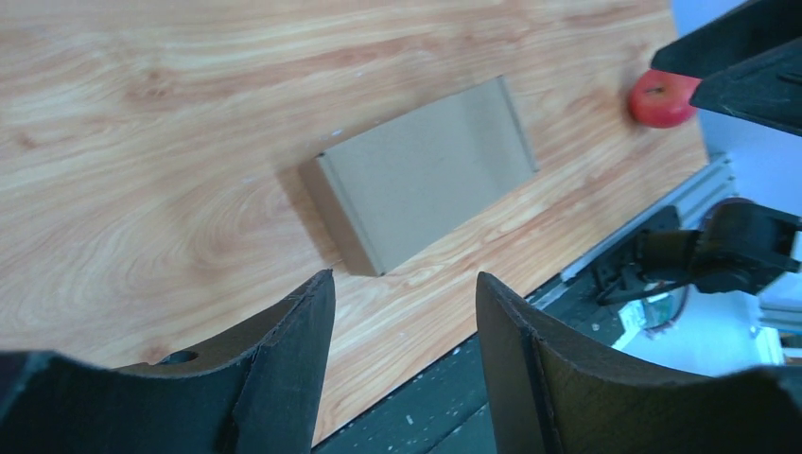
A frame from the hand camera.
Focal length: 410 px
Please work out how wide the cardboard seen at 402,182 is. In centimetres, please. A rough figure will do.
It's about 9 centimetres across.

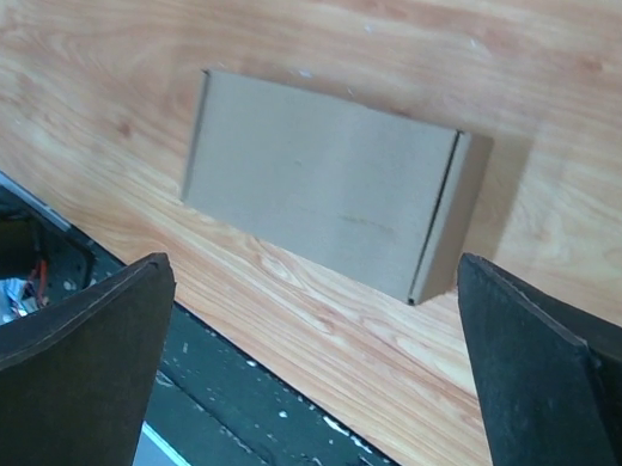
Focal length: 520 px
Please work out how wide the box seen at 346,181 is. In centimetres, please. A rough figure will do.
It's about 9 centimetres across.

